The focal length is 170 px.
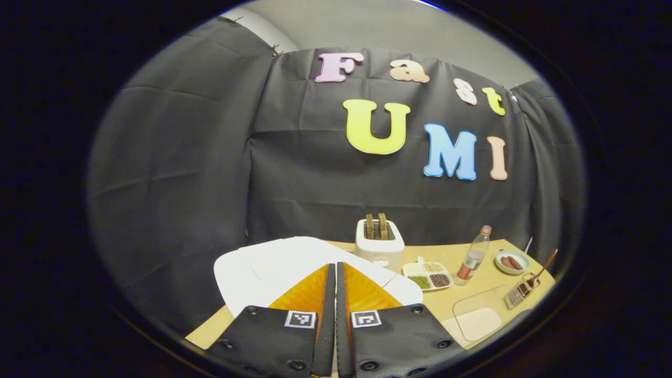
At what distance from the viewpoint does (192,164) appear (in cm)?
52.1

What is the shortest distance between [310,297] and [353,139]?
0.78 metres

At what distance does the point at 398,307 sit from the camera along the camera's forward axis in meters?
0.06

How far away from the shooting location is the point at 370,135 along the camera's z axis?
0.76 metres

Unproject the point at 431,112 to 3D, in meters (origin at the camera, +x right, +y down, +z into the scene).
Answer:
(0.535, -0.498, 0.741)

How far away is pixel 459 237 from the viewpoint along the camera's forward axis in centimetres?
75.0

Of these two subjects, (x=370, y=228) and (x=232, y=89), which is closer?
(x=370, y=228)

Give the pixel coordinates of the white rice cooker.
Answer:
(273, 265)

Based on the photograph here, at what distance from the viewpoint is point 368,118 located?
76.0 centimetres

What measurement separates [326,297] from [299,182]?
749 millimetres

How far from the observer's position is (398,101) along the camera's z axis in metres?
0.76

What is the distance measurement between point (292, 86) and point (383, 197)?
901 millimetres

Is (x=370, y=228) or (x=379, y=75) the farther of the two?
(x=379, y=75)

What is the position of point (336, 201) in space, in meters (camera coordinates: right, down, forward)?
(0.000, 0.059, 0.796)

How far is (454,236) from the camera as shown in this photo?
0.76 meters

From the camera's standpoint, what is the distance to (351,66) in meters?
0.77

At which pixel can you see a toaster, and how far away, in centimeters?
(379, 246), 36.5 centimeters

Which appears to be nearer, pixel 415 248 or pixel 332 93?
pixel 415 248

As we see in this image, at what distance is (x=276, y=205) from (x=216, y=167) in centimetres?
38.2
